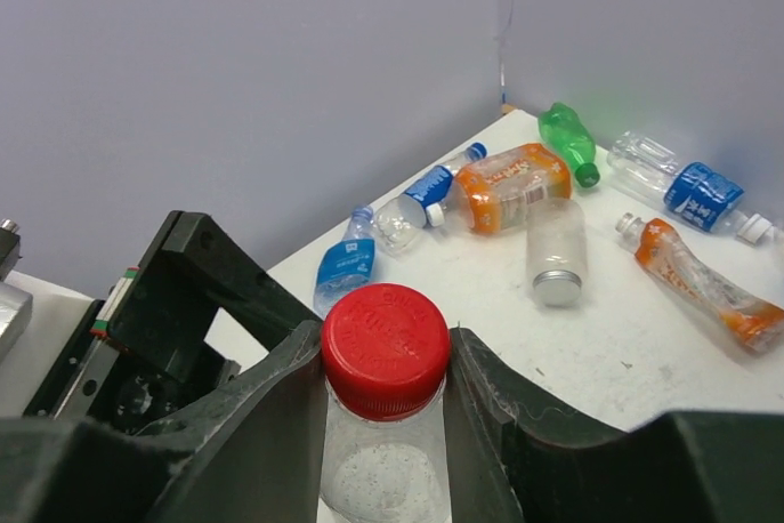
Distance, the white cap seen at 757,225 to the orange bottle seen at 522,176 in centimetres? Format: JSON
Answer:
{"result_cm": 28.3}
Say the depth of the orange bottle seen at 522,176. I need it in centimetres. Format: JSON
Answer:
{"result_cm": 66.6}
If I'm looking through this camera, how far away is the white cap seen at 757,225 in centimetres? Format: JSON
Answer:
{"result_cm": 58.2}
